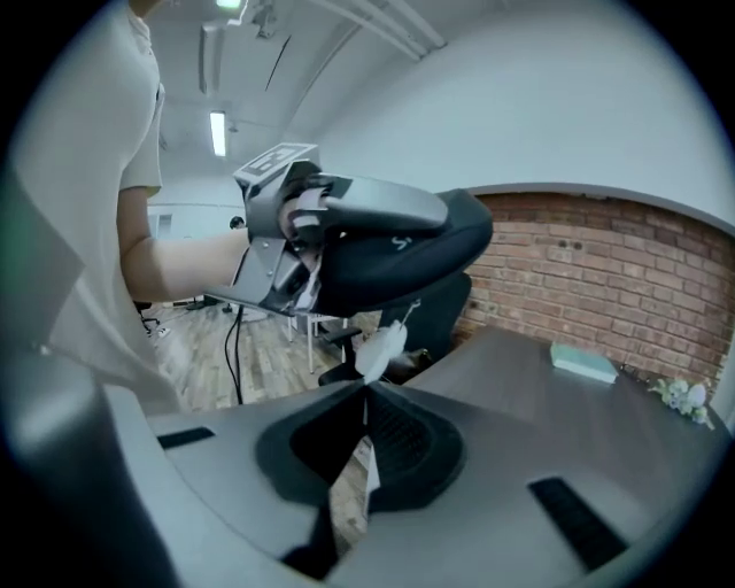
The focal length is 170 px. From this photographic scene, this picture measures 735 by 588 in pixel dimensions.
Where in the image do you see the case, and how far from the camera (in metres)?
(391, 253), 0.121 metres

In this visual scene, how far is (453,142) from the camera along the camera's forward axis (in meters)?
0.693

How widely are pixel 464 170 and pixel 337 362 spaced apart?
1805 mm

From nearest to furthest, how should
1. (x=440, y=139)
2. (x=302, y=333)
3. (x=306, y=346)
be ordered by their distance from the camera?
(x=440, y=139), (x=306, y=346), (x=302, y=333)

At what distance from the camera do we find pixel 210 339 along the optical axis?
1832mm

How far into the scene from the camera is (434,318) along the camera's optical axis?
33.62 inches

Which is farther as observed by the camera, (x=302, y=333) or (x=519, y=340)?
(x=302, y=333)

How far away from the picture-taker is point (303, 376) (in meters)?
1.461

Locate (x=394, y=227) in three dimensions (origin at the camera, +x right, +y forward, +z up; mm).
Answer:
(18, 118, 48)

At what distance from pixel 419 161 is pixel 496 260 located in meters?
0.720

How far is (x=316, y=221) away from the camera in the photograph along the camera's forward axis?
12.6 cm

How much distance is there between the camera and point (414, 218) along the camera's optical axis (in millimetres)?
110

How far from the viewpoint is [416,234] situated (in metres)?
0.119

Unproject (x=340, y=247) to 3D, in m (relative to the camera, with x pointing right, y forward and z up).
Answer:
(-0.023, 0.132, 0.037)

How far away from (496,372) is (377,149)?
156.1 cm

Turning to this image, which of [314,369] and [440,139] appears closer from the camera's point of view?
[440,139]

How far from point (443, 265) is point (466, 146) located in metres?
0.999

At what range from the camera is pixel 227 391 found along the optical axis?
1.126 meters
